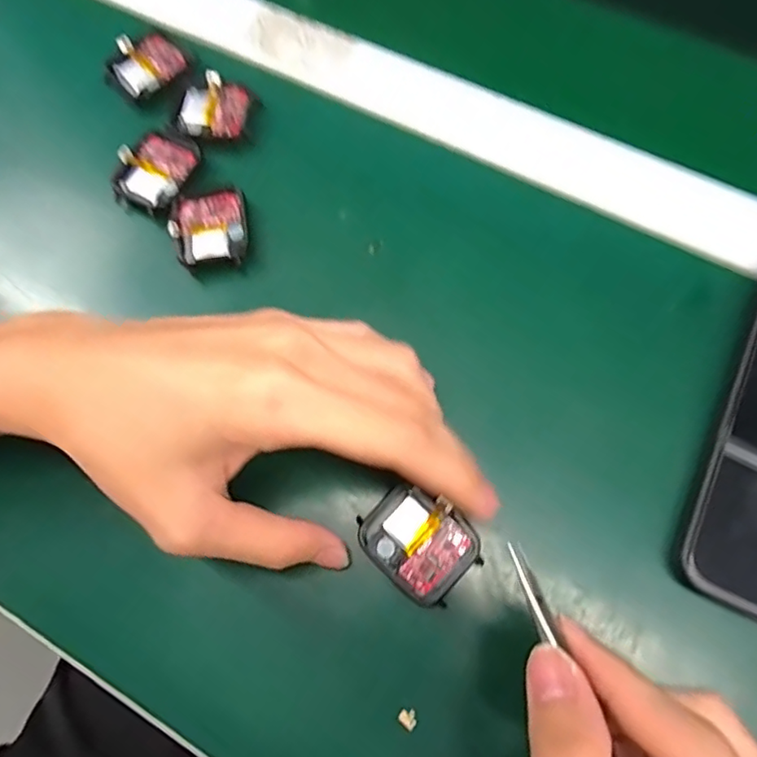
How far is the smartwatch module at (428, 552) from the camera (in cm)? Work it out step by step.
Edges: (357, 518), (443, 604)
Actual size ≈ 5.0 cm
Size in the image = sqrt((443 - 357)^2 + (604 - 518)^2) = 122 px
Focal length ≈ 560 px
Depth = focal length * actual size / size in the image = 560 * 5.0 / 122 = 23.0 cm
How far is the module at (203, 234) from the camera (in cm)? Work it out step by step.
Edges: (208, 192), (207, 265)
Actual size ≈ 3.7 cm
Size in the image = sqrt((208 - 207)^2 + (265 - 192)^2) = 73 px
Depth = focal length * actual size / size in the image = 560 * 3.7 / 73 = 28.4 cm
